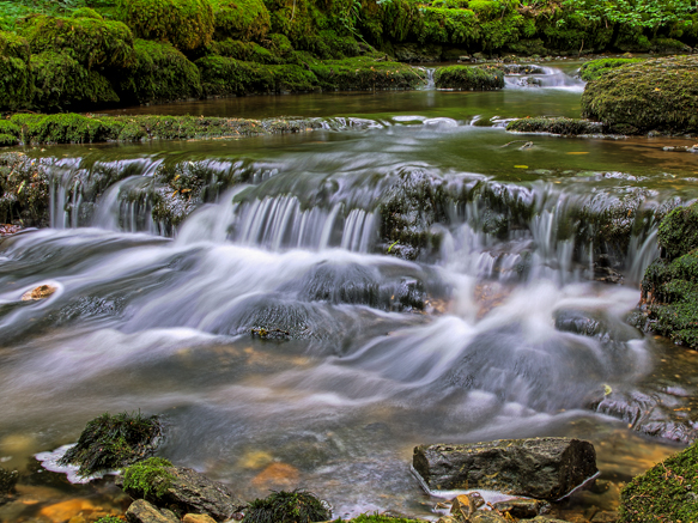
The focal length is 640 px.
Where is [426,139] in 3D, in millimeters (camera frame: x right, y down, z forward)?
(1058, -1632, 8550)

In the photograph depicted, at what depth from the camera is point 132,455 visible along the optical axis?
3488 mm

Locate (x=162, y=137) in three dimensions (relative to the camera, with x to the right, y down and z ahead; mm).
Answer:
(-2535, -1715, 9278)

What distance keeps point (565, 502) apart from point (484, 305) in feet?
8.13

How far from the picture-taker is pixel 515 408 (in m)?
3.90

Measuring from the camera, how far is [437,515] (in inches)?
112

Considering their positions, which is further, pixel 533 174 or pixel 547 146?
pixel 547 146

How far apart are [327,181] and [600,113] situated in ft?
14.1

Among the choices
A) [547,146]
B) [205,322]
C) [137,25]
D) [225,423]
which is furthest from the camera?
[137,25]

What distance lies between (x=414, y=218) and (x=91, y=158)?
13.8 ft

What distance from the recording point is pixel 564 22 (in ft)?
59.0

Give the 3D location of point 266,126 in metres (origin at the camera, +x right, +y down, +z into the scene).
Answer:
(-1.17, -1.98, 9.65)

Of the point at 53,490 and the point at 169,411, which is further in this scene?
the point at 169,411

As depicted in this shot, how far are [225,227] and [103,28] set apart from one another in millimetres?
5984

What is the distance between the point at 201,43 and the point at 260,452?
11.2 m

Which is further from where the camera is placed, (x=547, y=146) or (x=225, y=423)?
(x=547, y=146)

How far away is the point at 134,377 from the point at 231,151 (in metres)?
4.07

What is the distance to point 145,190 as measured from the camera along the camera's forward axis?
7.47 metres

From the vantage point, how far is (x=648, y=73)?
8.38 m

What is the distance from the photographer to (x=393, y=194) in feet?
20.7

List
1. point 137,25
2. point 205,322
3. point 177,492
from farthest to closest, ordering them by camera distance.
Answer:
point 137,25 → point 205,322 → point 177,492

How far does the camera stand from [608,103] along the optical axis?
849 centimetres

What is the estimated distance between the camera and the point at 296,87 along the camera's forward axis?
1422 cm
